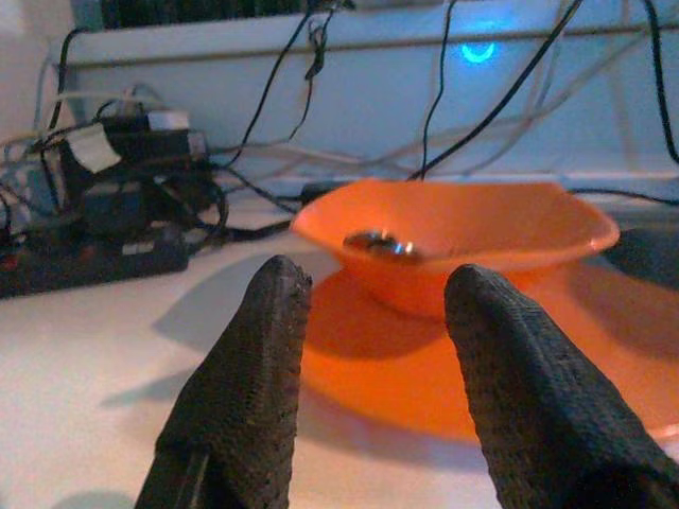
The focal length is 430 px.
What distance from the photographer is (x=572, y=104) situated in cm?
52.3

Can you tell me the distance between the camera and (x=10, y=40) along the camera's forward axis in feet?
1.77

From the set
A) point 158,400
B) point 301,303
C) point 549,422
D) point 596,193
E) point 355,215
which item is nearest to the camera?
point 549,422

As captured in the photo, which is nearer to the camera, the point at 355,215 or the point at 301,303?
the point at 301,303

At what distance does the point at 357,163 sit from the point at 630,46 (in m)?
0.34

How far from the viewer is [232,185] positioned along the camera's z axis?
0.60 metres

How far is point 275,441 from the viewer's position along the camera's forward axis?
0.209 feet

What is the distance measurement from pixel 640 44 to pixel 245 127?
0.49 m

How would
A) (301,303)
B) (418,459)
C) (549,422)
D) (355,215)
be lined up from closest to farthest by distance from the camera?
(549,422) → (301,303) → (418,459) → (355,215)

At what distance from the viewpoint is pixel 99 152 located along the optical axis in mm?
490

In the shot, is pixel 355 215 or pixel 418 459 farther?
pixel 355 215

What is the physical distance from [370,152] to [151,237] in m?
0.31

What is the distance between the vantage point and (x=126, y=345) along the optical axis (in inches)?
10.48

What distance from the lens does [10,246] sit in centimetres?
35.3

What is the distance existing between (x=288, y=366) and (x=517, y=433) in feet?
0.12

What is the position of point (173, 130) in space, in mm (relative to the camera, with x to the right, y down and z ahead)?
(-213, -154, 530)

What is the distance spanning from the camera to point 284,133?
0.59 meters

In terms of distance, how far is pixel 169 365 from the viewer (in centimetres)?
24.3

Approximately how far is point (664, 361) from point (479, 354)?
0.18m

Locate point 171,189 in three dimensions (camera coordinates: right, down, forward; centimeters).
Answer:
(-18.8, -7.1, 46.1)

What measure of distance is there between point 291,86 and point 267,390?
1.840 feet

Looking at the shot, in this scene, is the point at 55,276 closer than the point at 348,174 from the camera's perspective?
Yes

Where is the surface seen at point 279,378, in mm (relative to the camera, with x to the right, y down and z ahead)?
(-10, 19, 67)
